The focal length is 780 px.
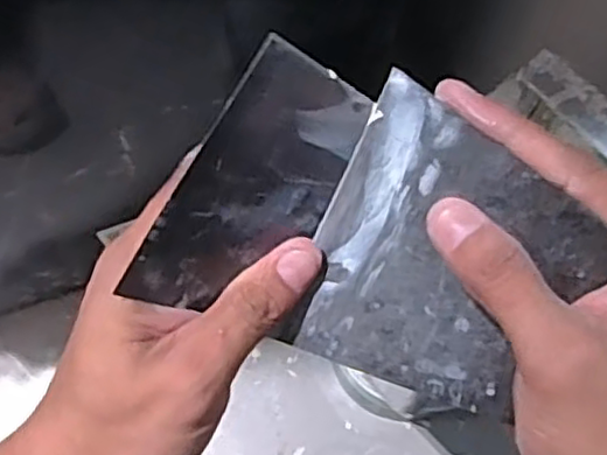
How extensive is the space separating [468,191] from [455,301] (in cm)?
4.1

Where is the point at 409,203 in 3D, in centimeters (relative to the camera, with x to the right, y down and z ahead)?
(3.7, -0.8, 27.3)

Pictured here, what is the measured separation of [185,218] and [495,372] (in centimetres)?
12.3

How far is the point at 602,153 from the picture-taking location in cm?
48.9

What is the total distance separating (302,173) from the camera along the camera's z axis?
0.27m

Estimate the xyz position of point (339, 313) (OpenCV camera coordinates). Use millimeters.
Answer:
(13, 32, 290)

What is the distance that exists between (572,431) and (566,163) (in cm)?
8.4

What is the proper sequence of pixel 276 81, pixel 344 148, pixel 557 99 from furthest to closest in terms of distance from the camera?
pixel 557 99, pixel 344 148, pixel 276 81

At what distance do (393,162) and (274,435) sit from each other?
0.65m

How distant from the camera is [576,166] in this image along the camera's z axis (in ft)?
0.81

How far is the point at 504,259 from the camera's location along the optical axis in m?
0.25

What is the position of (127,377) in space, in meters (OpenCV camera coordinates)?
(-0.059, 0.050, 0.261)

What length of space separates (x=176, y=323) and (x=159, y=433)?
0.04 metres

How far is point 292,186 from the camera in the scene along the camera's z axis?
0.887 ft

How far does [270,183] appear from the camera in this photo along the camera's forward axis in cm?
26.3

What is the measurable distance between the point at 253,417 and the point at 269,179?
0.65 metres

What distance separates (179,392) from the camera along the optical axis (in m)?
0.26

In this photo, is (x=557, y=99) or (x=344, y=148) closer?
(x=344, y=148)

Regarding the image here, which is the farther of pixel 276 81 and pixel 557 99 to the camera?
pixel 557 99

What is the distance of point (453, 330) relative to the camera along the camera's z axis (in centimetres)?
27.9

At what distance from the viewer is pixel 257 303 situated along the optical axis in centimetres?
27.6

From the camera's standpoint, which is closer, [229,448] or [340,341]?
[340,341]

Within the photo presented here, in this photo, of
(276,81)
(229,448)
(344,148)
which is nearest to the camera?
(276,81)
